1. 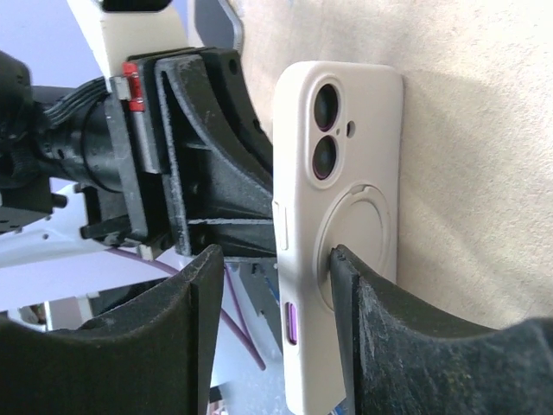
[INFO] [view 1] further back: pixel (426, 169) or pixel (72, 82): pixel (72, 82)
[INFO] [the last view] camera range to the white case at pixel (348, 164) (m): 0.144
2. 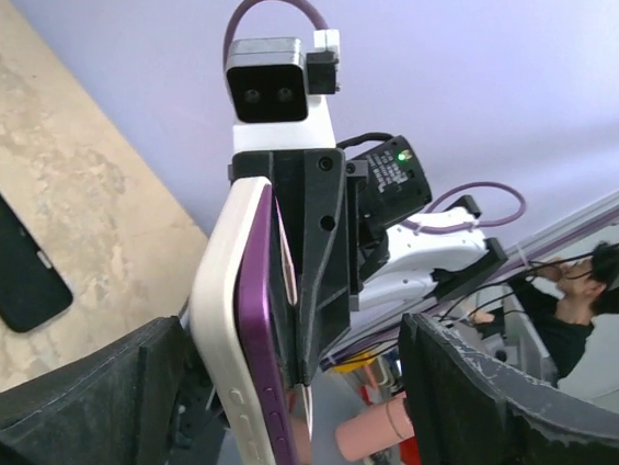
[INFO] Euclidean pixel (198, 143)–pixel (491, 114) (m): 0.461
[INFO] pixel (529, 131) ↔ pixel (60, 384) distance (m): 0.762
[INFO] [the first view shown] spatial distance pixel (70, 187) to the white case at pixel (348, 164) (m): 0.314
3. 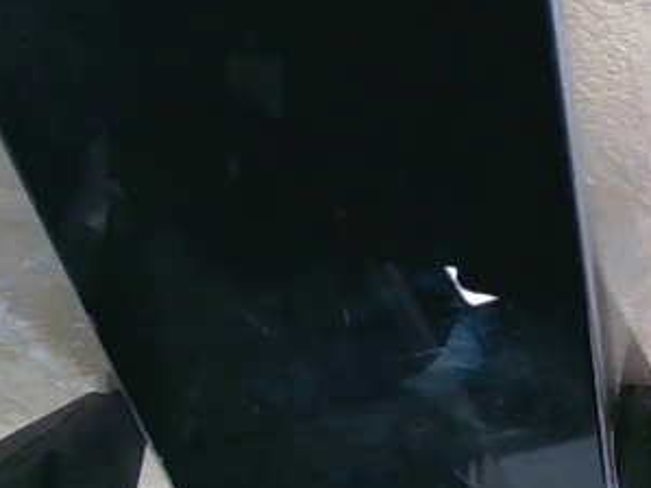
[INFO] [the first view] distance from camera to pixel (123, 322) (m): 0.073
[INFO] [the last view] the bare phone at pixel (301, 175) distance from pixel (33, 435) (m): 0.047
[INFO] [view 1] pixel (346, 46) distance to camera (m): 0.203
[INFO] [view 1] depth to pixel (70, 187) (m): 0.362
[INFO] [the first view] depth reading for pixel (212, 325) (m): 0.122
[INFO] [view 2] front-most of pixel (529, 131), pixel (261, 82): pixel (261, 82)
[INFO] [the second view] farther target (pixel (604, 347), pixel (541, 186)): pixel (604, 347)
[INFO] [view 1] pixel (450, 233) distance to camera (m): 0.155
